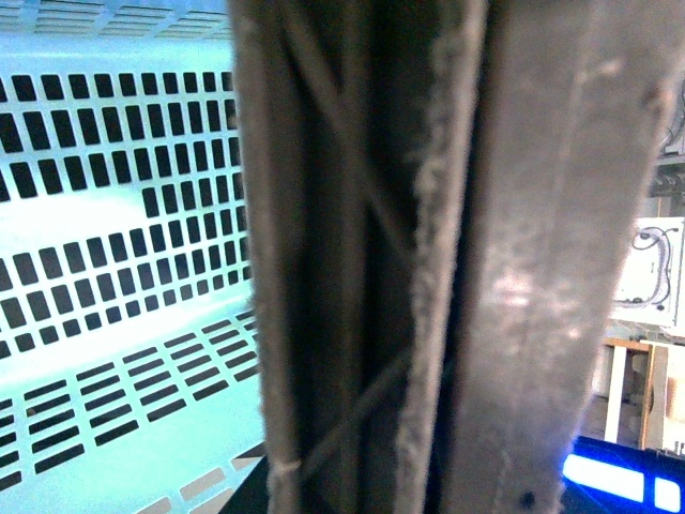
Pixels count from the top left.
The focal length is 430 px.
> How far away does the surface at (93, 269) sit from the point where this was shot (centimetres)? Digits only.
28
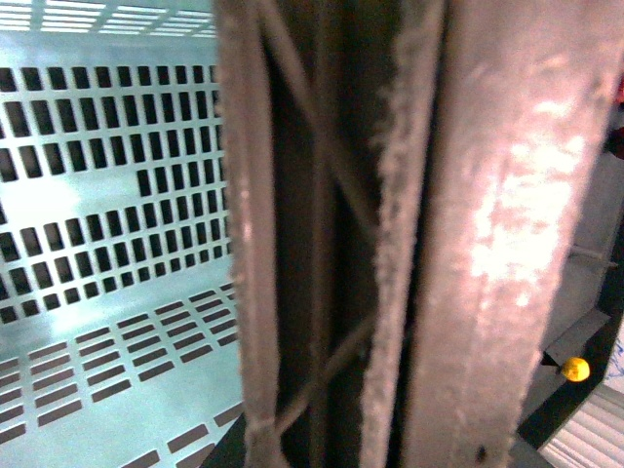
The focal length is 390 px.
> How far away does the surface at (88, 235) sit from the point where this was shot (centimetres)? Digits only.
29
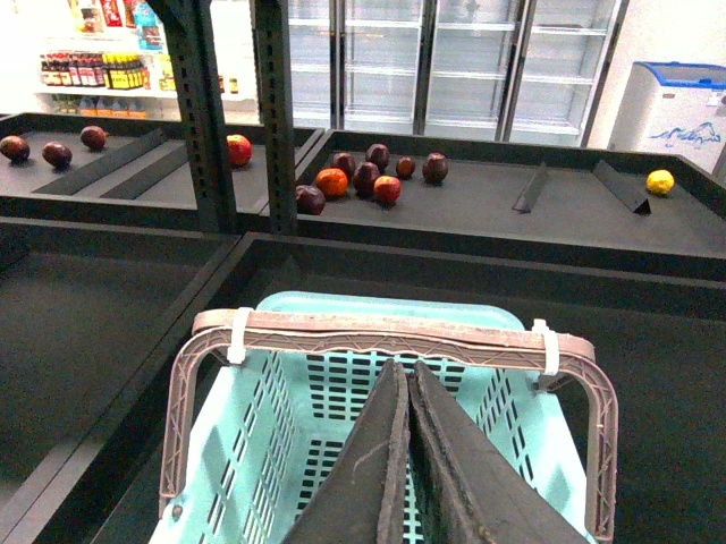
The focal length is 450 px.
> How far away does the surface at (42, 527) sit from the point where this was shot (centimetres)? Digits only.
41
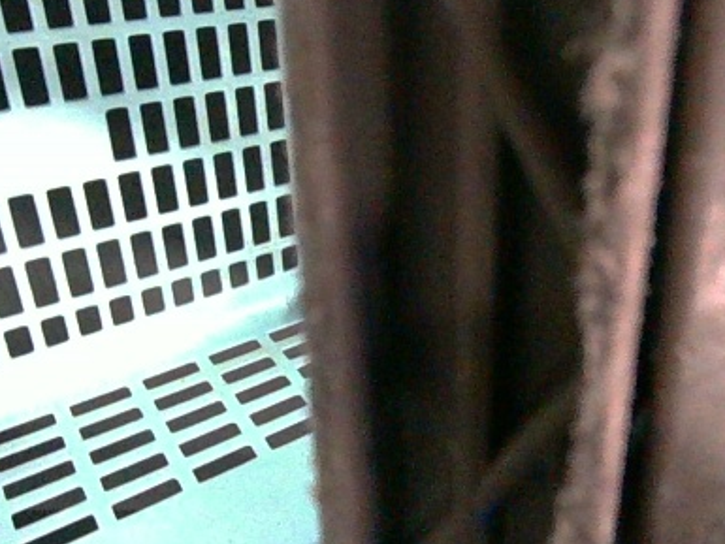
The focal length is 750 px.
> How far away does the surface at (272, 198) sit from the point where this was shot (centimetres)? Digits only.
35
